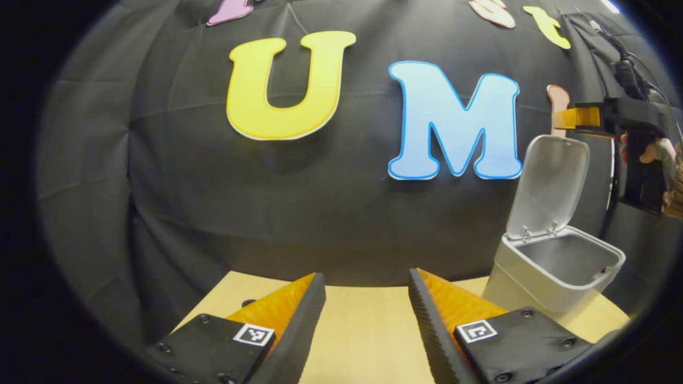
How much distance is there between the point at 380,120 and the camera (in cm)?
47.7

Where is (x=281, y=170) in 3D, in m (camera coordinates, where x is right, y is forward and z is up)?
(-0.147, 0.520, 0.057)

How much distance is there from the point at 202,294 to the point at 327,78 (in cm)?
97.0

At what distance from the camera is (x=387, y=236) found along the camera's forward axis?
0.54 meters

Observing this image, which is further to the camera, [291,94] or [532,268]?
[291,94]

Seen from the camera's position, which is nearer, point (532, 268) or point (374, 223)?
point (532, 268)

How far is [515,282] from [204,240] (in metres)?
0.79

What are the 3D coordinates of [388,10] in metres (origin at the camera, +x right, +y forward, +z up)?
(0.111, 0.398, 0.565)

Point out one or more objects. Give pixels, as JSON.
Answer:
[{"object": "light wooden table", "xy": [363, 350]}, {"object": "white garbage bin", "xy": [556, 271]}]

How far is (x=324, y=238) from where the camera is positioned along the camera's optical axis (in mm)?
555

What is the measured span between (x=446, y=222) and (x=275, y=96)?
56.3cm

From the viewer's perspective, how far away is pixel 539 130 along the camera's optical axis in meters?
0.44

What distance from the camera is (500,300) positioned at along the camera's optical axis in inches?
10.72

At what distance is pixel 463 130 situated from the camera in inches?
18.13

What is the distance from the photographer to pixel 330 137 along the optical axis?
0.49 metres

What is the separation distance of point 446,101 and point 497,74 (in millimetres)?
221

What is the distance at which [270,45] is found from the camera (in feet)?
1.45
